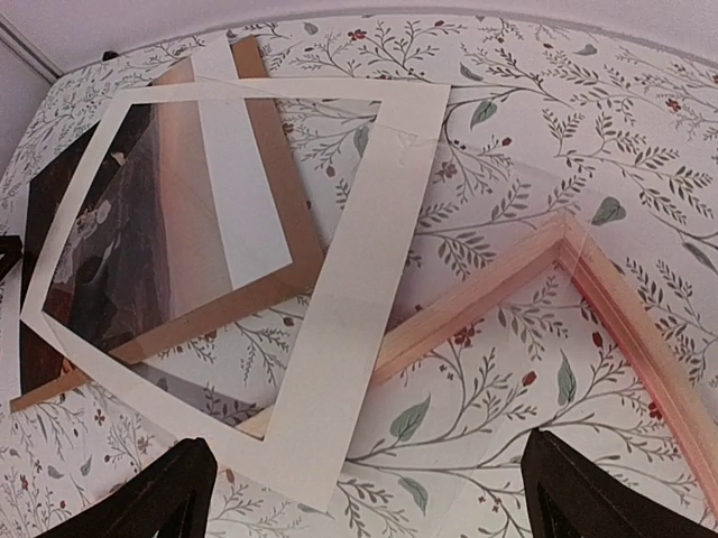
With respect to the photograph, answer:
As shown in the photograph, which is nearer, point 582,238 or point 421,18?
point 582,238

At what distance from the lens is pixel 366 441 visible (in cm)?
21.3

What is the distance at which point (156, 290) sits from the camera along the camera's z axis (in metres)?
0.28

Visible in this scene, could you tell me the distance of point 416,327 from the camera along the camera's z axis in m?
0.21

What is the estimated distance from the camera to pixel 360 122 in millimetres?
285

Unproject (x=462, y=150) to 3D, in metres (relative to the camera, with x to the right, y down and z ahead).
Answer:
(0.073, -0.083, 0.259)

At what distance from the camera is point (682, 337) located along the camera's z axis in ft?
0.60

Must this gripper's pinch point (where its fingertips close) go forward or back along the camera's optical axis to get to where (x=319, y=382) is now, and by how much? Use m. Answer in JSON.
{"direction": "forward", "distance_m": 0.123}

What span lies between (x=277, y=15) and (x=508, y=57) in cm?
26.5

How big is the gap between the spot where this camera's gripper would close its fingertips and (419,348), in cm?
12.3

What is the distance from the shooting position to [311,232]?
26.3 cm

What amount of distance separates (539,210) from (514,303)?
0.07 meters

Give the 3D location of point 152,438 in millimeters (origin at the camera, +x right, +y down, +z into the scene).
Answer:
(-159, 131, 241)

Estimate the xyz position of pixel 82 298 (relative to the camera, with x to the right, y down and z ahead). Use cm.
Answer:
(-26.3, 3.0, 29.5)

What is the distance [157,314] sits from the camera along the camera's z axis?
26.9cm

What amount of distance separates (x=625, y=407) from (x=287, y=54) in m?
0.41

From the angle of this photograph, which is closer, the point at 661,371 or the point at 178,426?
the point at 661,371

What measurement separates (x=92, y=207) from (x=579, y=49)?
0.50 meters

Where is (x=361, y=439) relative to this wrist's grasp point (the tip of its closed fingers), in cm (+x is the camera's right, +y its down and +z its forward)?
(-0.1, 5.1, 12.0)

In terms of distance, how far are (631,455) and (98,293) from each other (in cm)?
42.9

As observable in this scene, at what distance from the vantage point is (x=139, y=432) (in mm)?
245

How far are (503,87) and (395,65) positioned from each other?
0.09 metres

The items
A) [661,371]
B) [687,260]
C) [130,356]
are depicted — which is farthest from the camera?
[130,356]

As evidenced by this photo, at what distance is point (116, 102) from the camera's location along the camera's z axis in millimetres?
389

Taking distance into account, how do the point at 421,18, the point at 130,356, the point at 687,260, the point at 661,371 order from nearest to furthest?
the point at 661,371 → the point at 687,260 → the point at 130,356 → the point at 421,18

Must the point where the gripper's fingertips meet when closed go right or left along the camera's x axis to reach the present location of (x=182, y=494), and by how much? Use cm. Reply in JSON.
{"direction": "left", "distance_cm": 4.6}

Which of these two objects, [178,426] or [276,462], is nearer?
[276,462]
